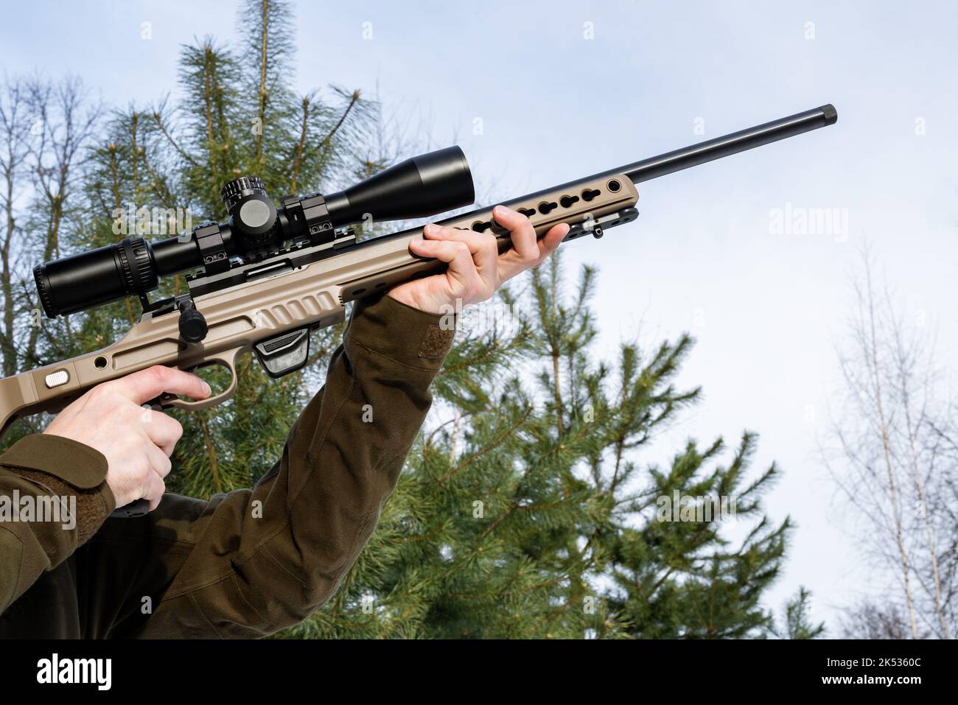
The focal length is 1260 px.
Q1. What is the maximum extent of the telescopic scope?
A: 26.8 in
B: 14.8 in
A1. B

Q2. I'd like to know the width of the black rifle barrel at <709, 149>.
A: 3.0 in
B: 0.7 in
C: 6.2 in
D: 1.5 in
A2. B

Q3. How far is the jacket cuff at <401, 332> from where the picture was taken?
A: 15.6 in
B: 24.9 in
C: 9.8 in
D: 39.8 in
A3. D

